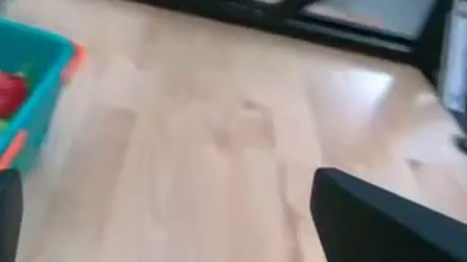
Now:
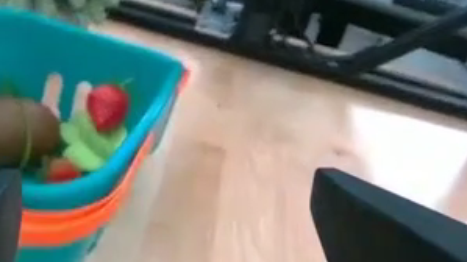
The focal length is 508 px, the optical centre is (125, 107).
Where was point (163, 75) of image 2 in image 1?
[58, 58]
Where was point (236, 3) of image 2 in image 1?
out of view
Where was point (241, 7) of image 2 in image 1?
out of view
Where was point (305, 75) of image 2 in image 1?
[231, 25]
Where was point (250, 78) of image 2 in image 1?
[174, 34]
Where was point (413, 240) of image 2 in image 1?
on the gripper
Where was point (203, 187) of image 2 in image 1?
[110, 156]
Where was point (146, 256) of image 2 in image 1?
[46, 229]
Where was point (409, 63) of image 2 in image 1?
out of view
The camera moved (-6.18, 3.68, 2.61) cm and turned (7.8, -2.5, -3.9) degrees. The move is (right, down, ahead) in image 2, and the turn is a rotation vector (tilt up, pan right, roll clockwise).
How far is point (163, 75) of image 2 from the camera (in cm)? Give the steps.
In image 1: (58, 58)
Lens distortion: small
Corrected for the turn = (58, 58) rotated by (-7.8, 2.5, 3.9) degrees = (82, 124)
Shift in x = 82 - 163 = -81 px
Pixels from centre = 82 - 125 = -43 px
Depth = (focal length * move right - pixels from centre * move ahead) / shift = (508 * (-6.18) - (-43) * 2.61) / (-81) = (-3139.44 - (-112.23)) / (-81) = -3027.21 / (-81) = 37.4 cm
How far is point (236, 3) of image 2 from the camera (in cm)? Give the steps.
In image 1: out of view, so can't triangulate
Depth: about 74.3 cm
